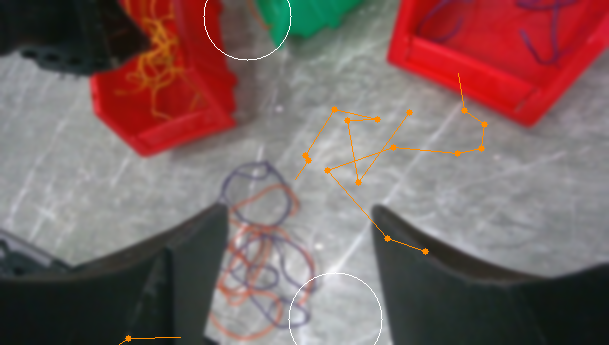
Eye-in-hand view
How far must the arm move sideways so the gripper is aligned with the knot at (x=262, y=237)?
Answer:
0.043 m left
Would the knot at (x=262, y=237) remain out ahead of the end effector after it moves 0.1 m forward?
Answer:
no
